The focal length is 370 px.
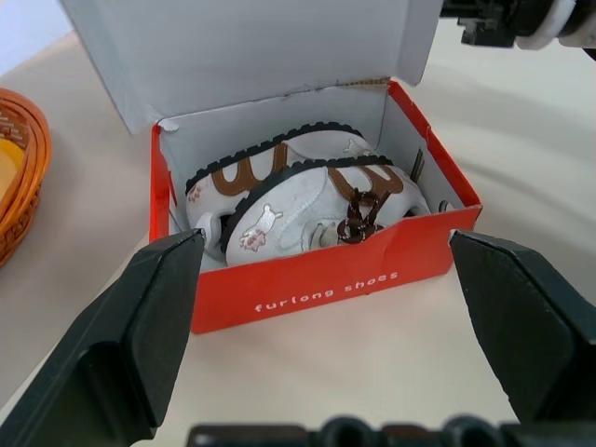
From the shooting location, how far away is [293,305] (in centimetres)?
26.6

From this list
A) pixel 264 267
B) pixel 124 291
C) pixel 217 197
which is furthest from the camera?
pixel 217 197

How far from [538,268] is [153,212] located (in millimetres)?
219

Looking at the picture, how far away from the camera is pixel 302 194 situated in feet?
0.759

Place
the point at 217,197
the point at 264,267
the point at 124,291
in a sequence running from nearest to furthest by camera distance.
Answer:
the point at 124,291 < the point at 264,267 < the point at 217,197

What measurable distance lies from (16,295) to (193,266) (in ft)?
0.947

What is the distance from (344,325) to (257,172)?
0.421 ft

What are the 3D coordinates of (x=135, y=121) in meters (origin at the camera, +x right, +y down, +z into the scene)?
(-0.118, -0.077, 0.271)

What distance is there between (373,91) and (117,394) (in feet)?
0.972

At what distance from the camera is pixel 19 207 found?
26.7 centimetres

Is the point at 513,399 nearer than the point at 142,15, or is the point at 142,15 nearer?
the point at 513,399

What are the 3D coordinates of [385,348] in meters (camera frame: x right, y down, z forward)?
(0.061, 0.085, 0.252)

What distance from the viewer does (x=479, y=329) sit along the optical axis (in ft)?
0.292

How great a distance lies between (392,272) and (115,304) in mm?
220

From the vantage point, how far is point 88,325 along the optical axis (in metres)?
0.062

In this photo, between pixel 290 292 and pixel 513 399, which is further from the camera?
pixel 290 292

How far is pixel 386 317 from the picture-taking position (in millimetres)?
266

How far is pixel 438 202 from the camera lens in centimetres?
26.2

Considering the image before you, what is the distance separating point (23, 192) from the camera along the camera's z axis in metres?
0.271

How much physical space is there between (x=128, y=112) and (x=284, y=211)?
0.137 m

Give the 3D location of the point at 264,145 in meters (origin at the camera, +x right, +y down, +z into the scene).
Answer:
(-0.024, -0.062, 0.287)

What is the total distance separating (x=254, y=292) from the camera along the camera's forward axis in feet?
0.781

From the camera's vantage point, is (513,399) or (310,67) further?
(310,67)
